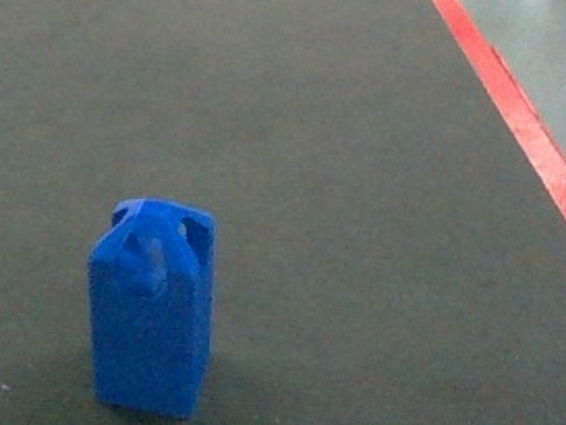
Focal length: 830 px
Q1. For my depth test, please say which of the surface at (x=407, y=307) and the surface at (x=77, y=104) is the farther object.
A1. The surface at (x=77, y=104), it's more distant.

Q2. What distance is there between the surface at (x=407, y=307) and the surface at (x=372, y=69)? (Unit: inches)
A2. Somewhere around 13.3 inches.

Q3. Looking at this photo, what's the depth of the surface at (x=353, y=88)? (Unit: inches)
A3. It's 27.7 inches away.

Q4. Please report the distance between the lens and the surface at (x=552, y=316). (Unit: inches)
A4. 18.0 inches, roughly.

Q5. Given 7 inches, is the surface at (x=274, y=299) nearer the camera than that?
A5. no

